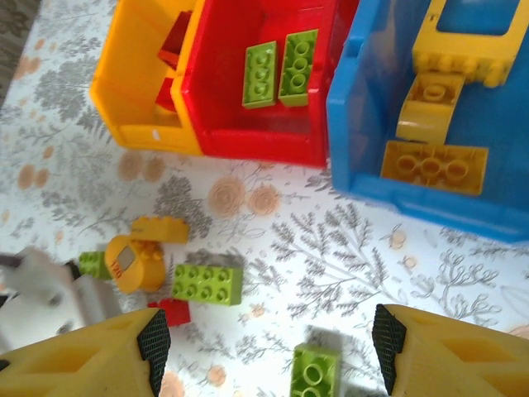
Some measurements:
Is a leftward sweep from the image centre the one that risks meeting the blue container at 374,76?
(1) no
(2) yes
1
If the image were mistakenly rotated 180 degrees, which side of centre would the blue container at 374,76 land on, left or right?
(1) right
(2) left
2
